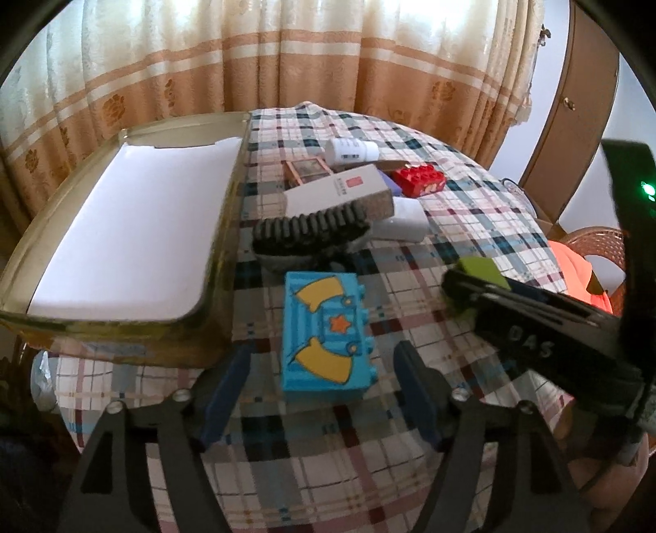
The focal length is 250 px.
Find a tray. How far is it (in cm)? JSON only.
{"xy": [224, 230], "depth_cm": 12.2}
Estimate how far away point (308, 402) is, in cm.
11.6
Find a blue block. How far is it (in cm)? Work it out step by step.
Pixel: (326, 336)
Edges: (282, 333), (367, 335)
Apparent size = sqrt((367 - 282)^2 + (335 - 333)^2) = 85 px
Real size: about 3.9 cm
Distance = focal length * real size / apparent size = 250 * 3.9 / 85 = 11.5 cm
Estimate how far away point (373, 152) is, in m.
0.251
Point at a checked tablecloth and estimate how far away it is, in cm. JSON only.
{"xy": [472, 217], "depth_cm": 23.2}
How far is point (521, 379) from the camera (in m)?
0.120
